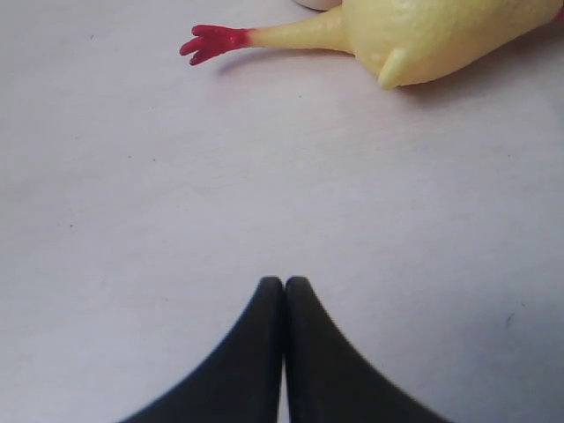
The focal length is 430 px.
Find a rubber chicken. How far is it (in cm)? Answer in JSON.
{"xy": [408, 41], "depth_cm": 22.2}
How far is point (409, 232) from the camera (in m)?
0.236
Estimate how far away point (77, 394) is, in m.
0.211
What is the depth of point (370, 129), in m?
0.270
